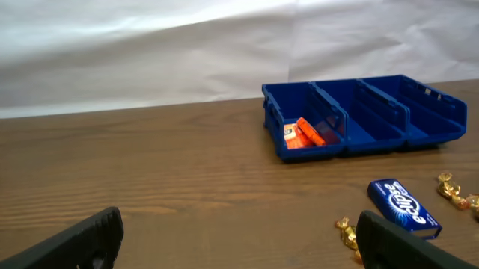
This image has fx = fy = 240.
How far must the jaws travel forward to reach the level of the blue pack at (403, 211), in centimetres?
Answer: 14.9
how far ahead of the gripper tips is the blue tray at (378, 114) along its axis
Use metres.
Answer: 0.345
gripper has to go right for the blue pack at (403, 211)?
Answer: Yes
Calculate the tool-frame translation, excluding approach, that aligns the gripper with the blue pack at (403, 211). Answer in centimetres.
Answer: right 18.5 / down 12.8
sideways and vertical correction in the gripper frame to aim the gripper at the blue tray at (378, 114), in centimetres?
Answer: right 23.4 / down 8.5
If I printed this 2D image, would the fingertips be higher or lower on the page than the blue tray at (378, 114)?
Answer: Lower
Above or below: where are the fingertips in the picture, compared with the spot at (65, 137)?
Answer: Below
